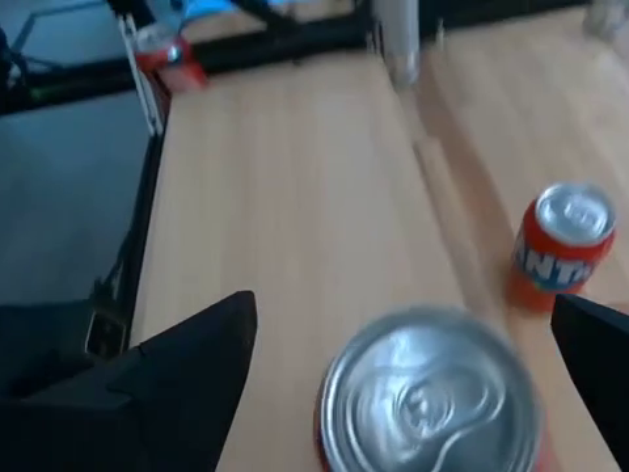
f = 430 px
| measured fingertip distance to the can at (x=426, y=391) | 21 mm |
